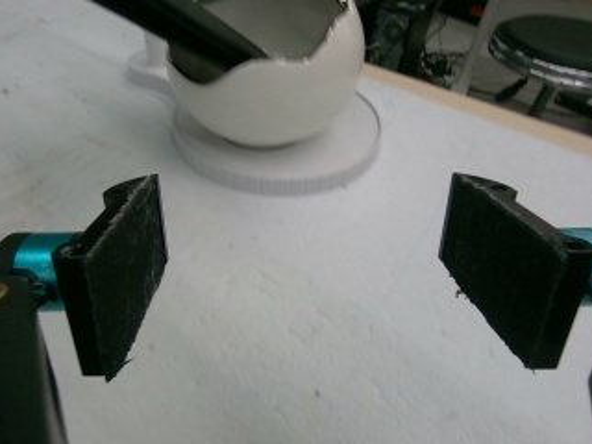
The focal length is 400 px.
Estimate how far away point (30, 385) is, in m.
0.050
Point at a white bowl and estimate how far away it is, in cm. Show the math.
Location: (272, 102)
Edge pixels: (169, 74), (357, 74)
Span in pixels = 357 − 169 = 188 px
Real span ≈ 11.9 cm
Depth = focal length × real span / span in pixels = 400 × 11.9 / 188 = 25.3 cm
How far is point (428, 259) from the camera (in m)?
0.239
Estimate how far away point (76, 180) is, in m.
0.277
